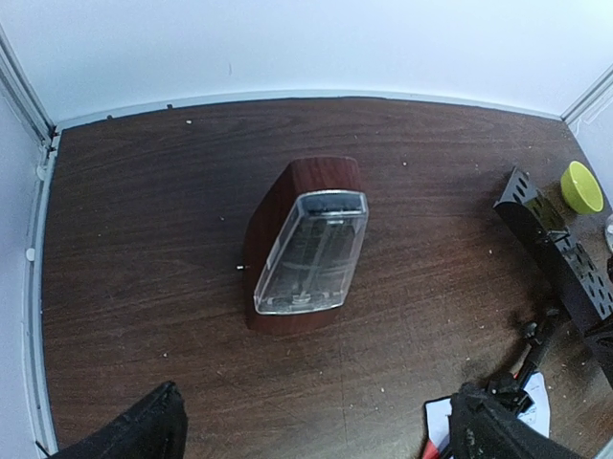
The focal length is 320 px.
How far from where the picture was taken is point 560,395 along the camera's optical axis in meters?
0.35

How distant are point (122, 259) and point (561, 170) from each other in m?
0.81

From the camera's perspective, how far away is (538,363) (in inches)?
12.88

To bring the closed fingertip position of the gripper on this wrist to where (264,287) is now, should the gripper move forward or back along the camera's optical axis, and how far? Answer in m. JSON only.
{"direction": "forward", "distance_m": 0.134}

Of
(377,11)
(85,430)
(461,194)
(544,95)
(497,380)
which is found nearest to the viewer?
(85,430)

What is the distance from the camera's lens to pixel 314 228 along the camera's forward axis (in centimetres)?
16.9

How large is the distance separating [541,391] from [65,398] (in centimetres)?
59.6

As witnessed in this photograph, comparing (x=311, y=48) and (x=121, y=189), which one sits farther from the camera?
(x=311, y=48)

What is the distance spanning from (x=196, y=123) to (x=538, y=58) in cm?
65.7

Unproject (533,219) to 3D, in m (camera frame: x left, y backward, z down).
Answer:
(-0.287, -0.357, -0.026)

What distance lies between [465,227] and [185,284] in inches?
14.61

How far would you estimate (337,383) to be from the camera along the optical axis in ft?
1.02

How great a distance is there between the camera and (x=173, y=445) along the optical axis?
82mm

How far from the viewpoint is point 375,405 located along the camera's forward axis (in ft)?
1.01

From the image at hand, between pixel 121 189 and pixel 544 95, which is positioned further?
pixel 544 95

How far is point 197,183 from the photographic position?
368 mm

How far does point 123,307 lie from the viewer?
0.30 m

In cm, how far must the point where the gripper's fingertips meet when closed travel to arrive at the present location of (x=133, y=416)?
5.6

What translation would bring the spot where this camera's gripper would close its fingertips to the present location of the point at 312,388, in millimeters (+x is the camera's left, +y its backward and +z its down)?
(3, -213, 100)

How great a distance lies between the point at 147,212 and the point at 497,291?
0.47 meters

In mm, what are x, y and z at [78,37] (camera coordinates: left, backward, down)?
(299, -275, -255)

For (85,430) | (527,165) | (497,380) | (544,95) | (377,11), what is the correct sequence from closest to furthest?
(85,430), (497,380), (377,11), (527,165), (544,95)

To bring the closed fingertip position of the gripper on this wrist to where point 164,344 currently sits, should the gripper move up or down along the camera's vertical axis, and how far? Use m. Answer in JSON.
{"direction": "down", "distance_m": 0.054}

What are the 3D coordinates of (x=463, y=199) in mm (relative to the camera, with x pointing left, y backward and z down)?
(-221, -444, -60)

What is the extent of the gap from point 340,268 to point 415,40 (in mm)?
413

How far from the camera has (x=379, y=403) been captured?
31.2cm

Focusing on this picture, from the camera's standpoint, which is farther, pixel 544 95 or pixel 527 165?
pixel 544 95
